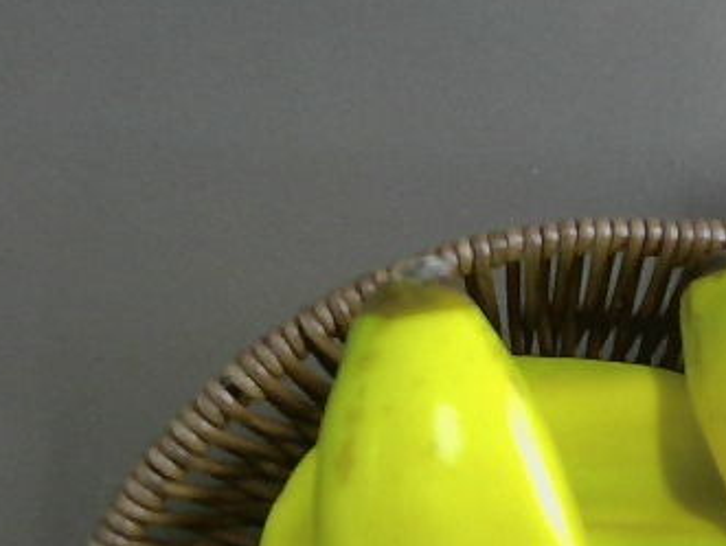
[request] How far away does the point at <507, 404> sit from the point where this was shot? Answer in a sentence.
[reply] Looking through the camera, the point at <507, 404> is about 0.134 m away.
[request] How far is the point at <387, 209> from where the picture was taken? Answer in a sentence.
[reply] The z-distance from the camera to the point at <387, 209> is 0.231 m.
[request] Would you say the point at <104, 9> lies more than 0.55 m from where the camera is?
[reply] no
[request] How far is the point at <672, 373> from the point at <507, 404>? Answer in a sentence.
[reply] distance from the point at <672, 373> to the point at <507, 404> is roughly 0.064 m
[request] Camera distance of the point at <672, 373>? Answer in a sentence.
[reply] The point at <672, 373> has a depth from the camera of 0.185 m.
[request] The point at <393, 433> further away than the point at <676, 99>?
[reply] no
